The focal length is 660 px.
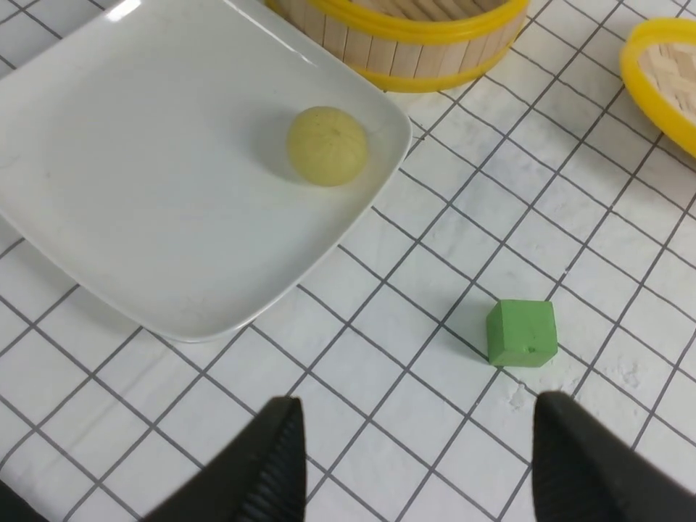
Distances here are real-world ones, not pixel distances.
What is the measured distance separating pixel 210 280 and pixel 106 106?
0.154 metres

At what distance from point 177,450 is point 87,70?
28.0 centimetres

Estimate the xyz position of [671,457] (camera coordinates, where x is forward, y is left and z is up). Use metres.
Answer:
(0.404, -0.205, -0.124)

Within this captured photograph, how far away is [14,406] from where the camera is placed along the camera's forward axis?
384 mm

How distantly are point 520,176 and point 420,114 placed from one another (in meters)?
0.090

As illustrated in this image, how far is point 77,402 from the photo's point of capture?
0.388m

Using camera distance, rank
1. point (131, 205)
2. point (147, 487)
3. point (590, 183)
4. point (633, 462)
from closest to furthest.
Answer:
point (633, 462) → point (147, 487) → point (131, 205) → point (590, 183)

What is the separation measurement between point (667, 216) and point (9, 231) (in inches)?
18.02

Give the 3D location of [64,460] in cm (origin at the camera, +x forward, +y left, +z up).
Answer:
(37.3, 15.5, -11.0)

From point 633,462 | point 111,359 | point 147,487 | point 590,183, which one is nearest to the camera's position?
point 633,462

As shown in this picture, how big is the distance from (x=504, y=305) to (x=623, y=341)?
0.101 meters

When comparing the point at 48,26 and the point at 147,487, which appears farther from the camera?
the point at 48,26

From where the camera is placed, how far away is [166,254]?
0.430 meters

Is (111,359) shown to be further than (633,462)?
Yes

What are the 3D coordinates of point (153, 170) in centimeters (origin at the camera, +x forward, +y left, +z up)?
(45.7, 13.1, 6.1)

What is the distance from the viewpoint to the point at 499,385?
0.415 m

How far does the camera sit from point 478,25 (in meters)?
0.470

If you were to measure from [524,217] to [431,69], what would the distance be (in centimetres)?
13.1

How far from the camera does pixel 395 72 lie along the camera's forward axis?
1.632 feet

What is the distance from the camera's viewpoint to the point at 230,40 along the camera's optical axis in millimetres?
510

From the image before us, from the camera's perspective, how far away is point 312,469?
1.257 feet

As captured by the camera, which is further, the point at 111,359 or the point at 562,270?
the point at 562,270

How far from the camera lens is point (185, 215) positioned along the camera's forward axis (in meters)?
0.444
